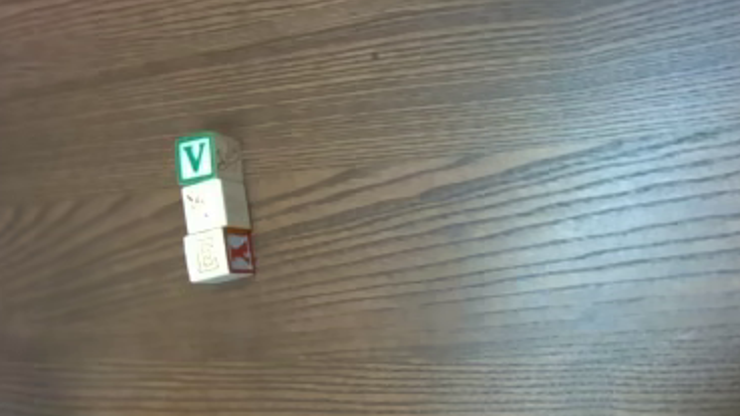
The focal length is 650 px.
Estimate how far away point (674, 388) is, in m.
0.344
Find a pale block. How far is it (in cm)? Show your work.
Pixel: (216, 248)
Edge pixels: (185, 259), (251, 251)
Span in the image = √((251 - 185)² + (259 - 251)²) = 66 px
Actual span ≈ 4.1 cm
Depth = focal length × actual span / span in the image = 650 × 4.1 / 66 = 40.4 cm
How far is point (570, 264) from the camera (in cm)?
36.1
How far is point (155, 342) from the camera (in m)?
0.464
